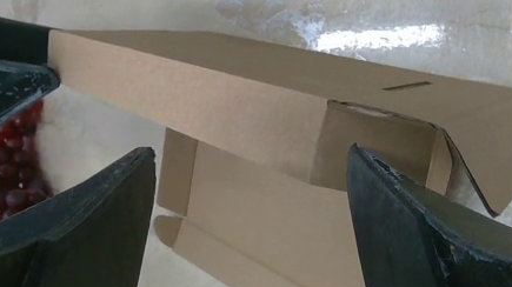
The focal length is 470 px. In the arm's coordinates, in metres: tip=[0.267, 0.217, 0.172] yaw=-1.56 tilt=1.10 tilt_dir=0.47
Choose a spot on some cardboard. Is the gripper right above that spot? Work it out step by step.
Cardboard: pixel (263, 118)
Spot straight below the gripper: (283, 154)
Gap right in the image: about -0.010 m
Gap up in the image: about 0.013 m
Image right, in the arm's axes = (cos(yaw), sin(yaw)) = (cos(-1.56), sin(-1.56)) = (0.011, -1.000)
Image up, in the arm's axes = (-sin(yaw), cos(yaw)) = (1.000, 0.011)
Move = gap right * image right + gap up * image up = -0.010 * (0.011, -1.000) + 0.013 * (1.000, 0.011) = (0.013, 0.010) m
Target = tip + move = (0.267, 0.217) + (0.013, 0.010) = (0.280, 0.227) m
Distance to move = sqrt(0.013^2 + 0.010^2) = 0.016 m
Lined up (within 0.02 m)? 0.016 < 0.02, so yes
